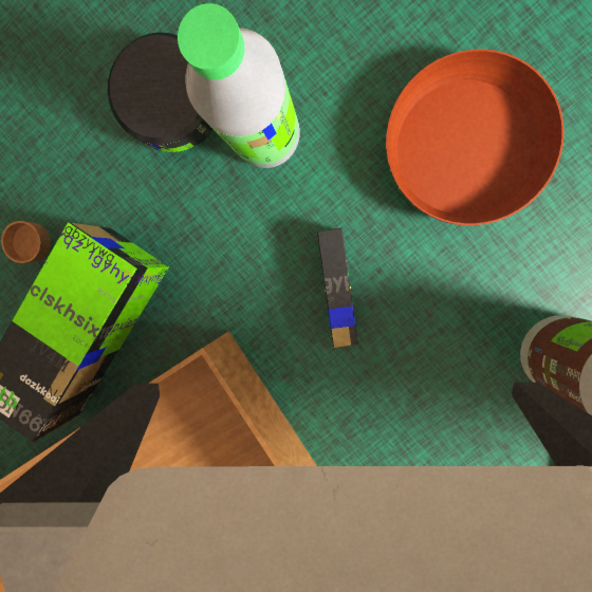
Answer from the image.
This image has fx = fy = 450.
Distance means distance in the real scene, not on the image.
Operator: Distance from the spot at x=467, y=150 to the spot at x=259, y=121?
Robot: 184 mm
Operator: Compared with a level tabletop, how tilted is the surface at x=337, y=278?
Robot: 0°
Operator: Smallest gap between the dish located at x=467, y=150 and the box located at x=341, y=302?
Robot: 52 mm
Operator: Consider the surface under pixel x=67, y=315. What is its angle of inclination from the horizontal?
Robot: 0°
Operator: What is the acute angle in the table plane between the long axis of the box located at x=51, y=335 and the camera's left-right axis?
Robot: 57°
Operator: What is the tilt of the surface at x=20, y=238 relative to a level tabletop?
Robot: 1°
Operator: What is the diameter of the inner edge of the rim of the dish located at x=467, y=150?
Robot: 124 mm
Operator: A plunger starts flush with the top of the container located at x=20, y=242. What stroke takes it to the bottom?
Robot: 12 mm
